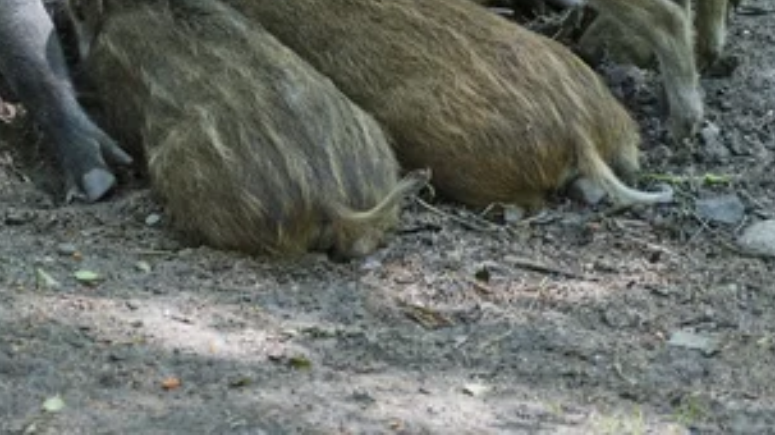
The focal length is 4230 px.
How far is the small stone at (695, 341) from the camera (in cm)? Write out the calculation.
Edges: (669, 334), (717, 347)
Real span ≈ 8.9 cm
Span in pixels = √((717 - 669)² + (347 - 334)²) = 50 px
Depth = focal length · real span / span in pixels = 4230 · 8.9 / 50 = 752.9 cm
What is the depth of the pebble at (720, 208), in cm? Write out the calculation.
Edges: (694, 210), (745, 210)
Real span ≈ 10.4 cm
Span in pixels = 745 - 694 = 51 px
Depth = focal length · real span / span in pixels = 4230 · 10.4 / 51 = 862.6 cm
